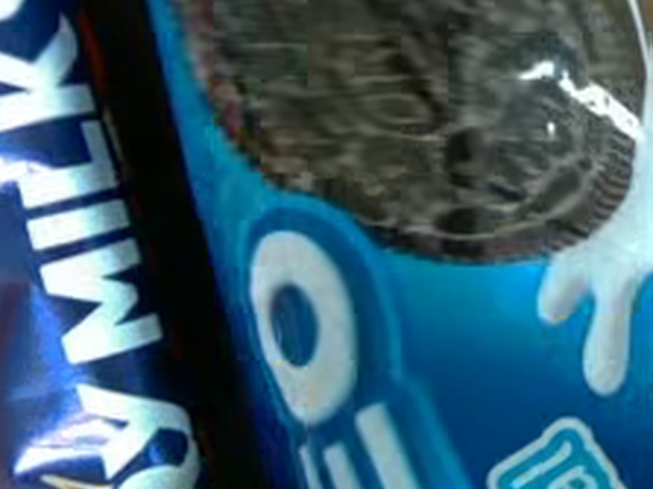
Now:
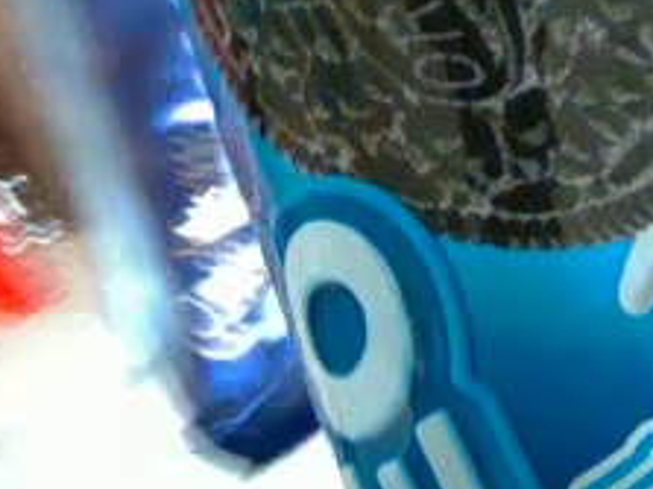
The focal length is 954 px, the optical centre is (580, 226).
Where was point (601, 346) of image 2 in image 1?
moved
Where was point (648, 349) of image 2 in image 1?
moved
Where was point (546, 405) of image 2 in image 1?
moved
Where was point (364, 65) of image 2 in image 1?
moved
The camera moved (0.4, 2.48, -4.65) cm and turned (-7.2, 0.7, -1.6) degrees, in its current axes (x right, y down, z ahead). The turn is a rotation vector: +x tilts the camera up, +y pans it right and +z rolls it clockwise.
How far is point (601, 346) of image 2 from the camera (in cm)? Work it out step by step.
In image 1: it moved, so can't triangulate
Depth ~ 7.4 cm
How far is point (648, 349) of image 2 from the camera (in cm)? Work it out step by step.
In image 1: it moved, so can't triangulate
Depth ~ 7.5 cm
